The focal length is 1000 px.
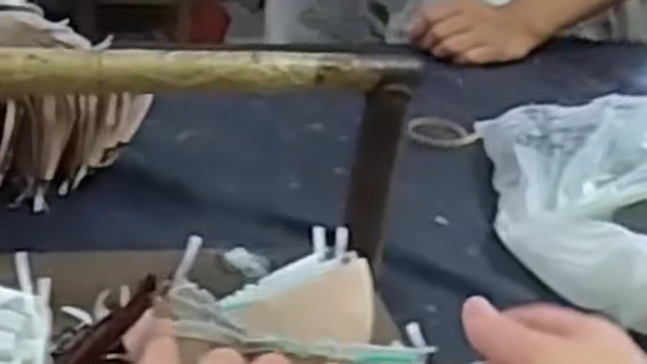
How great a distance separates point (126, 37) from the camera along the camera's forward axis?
2672 mm

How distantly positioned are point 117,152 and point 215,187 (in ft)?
0.250

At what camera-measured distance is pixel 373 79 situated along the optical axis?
0.548 meters

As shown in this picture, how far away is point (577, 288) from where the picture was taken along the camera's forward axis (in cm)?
62.8

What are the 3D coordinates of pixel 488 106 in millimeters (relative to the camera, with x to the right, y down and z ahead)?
(145, -67, 929)

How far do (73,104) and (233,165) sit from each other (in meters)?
0.147

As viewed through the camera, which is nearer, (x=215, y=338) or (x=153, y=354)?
(x=153, y=354)

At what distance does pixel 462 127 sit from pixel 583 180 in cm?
15.6

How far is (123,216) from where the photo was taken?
66.7 cm

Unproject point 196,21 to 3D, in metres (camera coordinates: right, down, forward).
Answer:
(-0.351, -0.441, 2.749)

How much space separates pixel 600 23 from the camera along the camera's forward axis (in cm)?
114.2

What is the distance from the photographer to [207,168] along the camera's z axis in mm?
758

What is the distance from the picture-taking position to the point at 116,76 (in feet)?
1.652

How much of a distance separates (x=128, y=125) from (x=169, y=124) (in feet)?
0.397

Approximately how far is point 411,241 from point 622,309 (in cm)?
16.6

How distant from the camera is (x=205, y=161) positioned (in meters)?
0.775

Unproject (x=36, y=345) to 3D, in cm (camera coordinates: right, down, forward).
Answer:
(-12.2, 7.0, 41.1)

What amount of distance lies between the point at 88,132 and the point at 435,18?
454 mm

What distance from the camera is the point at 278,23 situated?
1261mm
